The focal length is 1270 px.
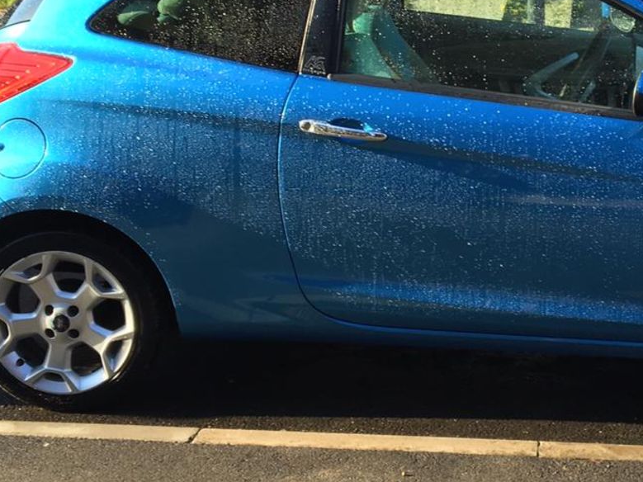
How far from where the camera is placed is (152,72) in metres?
4.19

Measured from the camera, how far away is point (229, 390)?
4630 mm

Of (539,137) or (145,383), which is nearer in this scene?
(539,137)

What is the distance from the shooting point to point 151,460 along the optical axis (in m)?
4.14

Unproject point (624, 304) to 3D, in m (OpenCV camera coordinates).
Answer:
(0.96, 0.21, 3.99)

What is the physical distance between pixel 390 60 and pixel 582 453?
54.9 inches

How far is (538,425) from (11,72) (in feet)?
6.91

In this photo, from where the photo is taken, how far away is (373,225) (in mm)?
4068

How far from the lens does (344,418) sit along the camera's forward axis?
437cm

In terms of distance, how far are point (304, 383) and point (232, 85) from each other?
1.18 meters

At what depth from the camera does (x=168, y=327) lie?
14.8ft

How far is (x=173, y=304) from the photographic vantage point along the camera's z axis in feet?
14.2

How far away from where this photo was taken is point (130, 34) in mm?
4274

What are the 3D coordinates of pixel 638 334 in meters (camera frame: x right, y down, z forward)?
(1.02, 0.31, 4.03)

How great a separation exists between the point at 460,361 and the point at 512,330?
683mm

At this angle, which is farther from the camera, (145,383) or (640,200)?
(145,383)

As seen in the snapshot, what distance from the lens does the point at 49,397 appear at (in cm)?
447

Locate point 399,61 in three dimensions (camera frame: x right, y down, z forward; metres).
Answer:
(0.25, -0.58, 4.07)

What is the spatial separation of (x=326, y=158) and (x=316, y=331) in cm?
62

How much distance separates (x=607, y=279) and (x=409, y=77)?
0.90 metres
